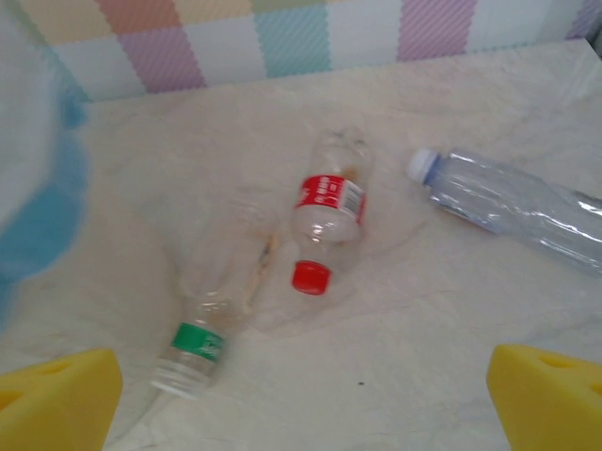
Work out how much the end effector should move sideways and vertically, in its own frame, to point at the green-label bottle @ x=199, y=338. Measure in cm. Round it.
Shift 7 cm to the left and 12 cm down.
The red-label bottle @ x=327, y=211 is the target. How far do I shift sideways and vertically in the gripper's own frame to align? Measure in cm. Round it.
To center the red-label bottle @ x=327, y=211 on the tool axis, the gripper moves 2 cm to the right and 5 cm down.
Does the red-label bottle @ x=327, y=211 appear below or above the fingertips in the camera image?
The red-label bottle @ x=327, y=211 appears above the fingertips in the camera image.
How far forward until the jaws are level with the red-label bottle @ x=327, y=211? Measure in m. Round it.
Around 0.21 m forward.
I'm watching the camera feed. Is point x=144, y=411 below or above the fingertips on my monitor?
In the image, point x=144, y=411 is below the fingertips.
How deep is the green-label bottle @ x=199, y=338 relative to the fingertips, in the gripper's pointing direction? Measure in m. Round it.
0.14 m in the pointing direction.
